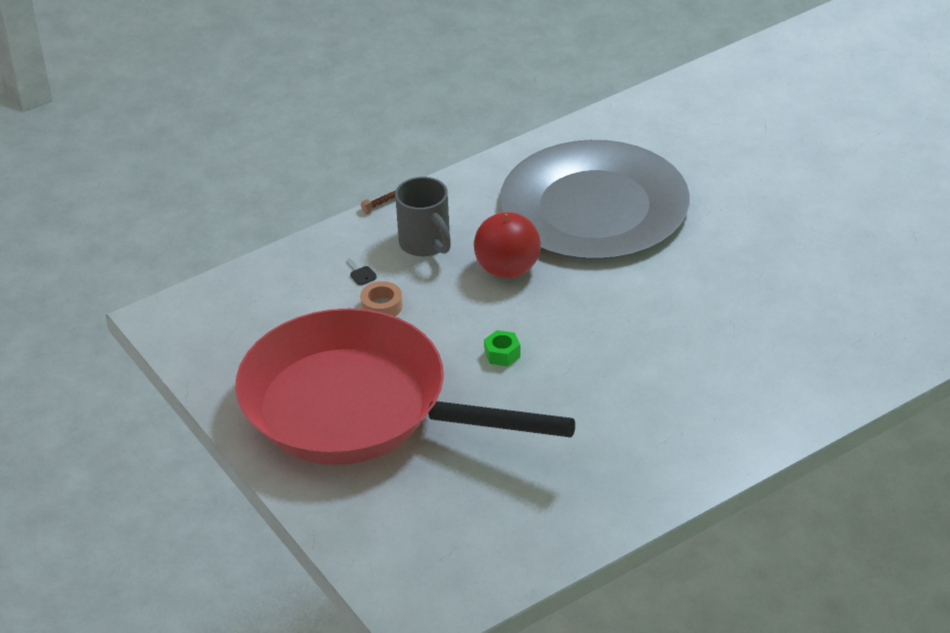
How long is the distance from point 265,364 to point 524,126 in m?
1.644

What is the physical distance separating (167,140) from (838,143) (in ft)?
5.372

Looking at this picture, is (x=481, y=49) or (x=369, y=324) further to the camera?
(x=481, y=49)

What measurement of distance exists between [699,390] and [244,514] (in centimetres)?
106.8

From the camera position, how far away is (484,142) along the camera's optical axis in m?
3.981

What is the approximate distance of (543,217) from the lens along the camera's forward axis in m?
2.682

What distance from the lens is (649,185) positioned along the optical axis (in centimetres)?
271.9

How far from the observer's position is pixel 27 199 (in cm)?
389.7

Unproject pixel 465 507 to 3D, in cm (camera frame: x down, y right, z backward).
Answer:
(21.1, -1.0, -231.3)

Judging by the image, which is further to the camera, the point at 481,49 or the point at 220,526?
the point at 481,49

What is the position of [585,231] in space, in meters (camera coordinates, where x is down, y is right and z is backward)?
(-0.107, 0.140, -2.657)

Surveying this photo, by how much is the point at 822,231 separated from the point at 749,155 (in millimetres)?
179

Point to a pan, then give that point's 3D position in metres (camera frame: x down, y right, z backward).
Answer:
(356, 388), at (0.084, -0.138, -2.456)

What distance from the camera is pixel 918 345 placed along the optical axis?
248.5 centimetres

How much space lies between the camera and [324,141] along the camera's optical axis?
4.000m

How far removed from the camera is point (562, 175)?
2745 mm

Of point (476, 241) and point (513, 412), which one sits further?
point (476, 241)

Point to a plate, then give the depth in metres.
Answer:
(597, 197), 2.709 metres

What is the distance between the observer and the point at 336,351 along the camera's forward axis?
2.505 m
